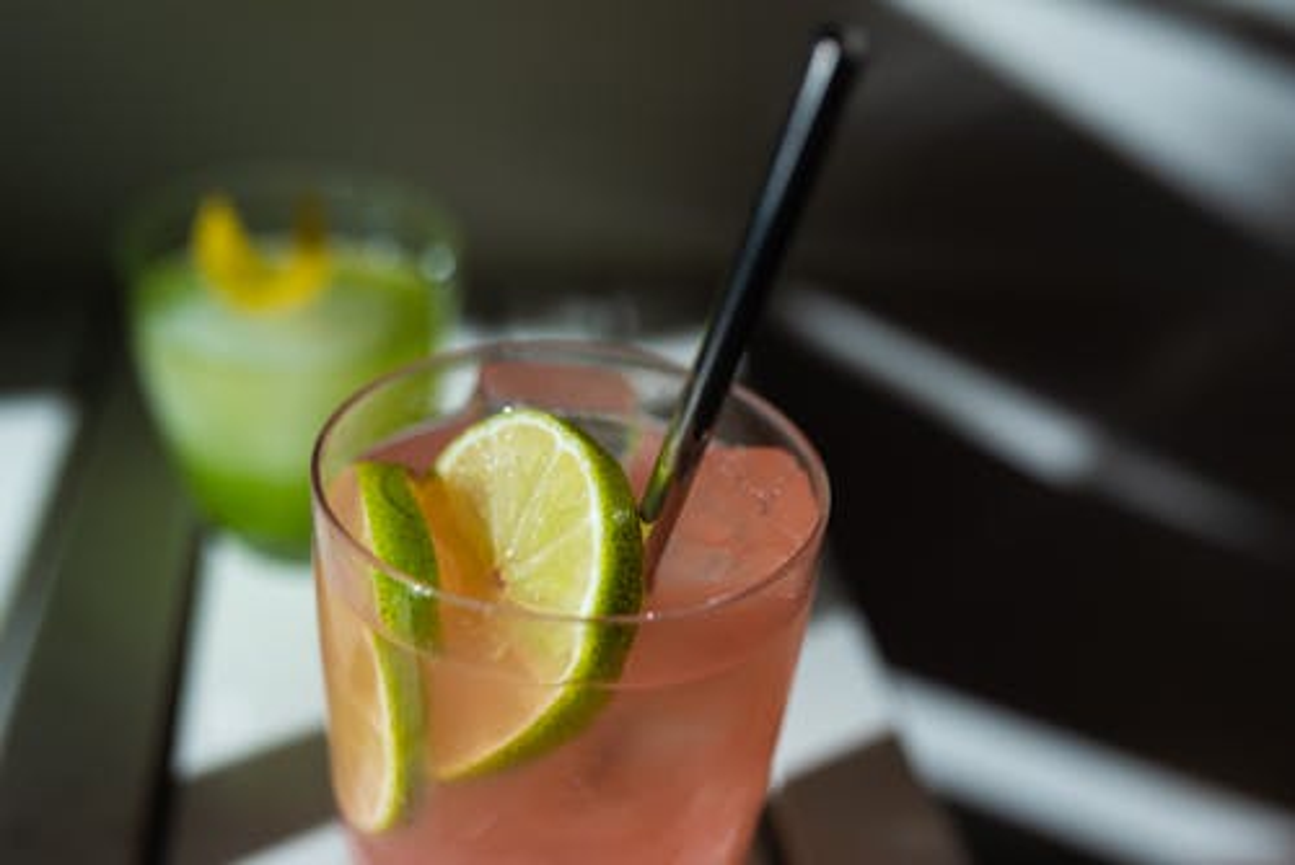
- For my lab report, what is the width of the black straw?
- 0.7 centimeters
- Please estimate how far the black straw located at (x=749, y=275) lies from the second glass located at (x=278, y=350).
Options: 5.1 centimeters | 9.2 centimeters | 30.0 centimeters | 16.6 centimeters
- 16.6 centimeters
- What's the depth to the lemon peel garnish?
Options: 122.5 centimeters | 56.7 centimeters
- 56.7 centimeters
- Work out how long the glass rim located at (x=571, y=350) is.
Options: 9.4 centimeters | 5.7 centimeters
- 9.4 centimeters
- Grasp planning: width of the lemon peel garnish?
Options: 3.1 centimeters | 0.4 centimeters | 1.6 centimeters | 0.8 centimeters
- 3.1 centimeters
- Report the depth value at the glass rim located at (x=571, y=350).
Options: 28.7 centimeters | 48.1 centimeters
- 48.1 centimeters
- Exceeds 4 centimeters in width: the second glass located at (x=278, y=350)?
Options: No | Yes
- Yes
- Which lies at the greater depth: the black straw or the second glass located at (x=278, y=350)?
Options: the second glass | the black straw
- the second glass
